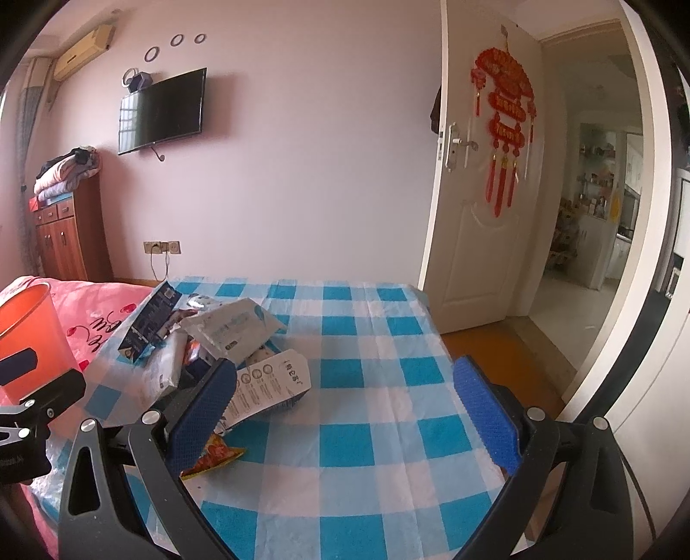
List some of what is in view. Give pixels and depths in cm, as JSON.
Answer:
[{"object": "snack wrapper", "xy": [216, 457], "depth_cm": 20.3}]

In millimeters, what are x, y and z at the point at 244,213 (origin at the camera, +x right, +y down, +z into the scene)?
(-609, -425, 1443)

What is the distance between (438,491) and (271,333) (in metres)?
0.292

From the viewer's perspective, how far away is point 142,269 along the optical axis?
1579 millimetres

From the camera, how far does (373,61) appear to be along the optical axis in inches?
41.43

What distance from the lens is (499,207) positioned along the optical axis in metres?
1.142

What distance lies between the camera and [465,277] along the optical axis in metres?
1.277

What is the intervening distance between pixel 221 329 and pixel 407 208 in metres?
1.338

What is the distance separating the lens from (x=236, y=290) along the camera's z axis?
20.99 inches

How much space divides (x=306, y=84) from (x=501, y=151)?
1063mm

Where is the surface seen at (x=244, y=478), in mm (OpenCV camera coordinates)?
(-104, 194, 200)

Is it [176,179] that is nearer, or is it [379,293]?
[379,293]

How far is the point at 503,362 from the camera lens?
1258mm

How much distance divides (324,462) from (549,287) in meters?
2.873

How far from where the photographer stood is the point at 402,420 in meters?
0.284

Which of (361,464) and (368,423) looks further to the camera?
(368,423)

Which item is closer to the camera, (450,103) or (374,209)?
(450,103)

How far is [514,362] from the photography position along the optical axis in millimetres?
1260
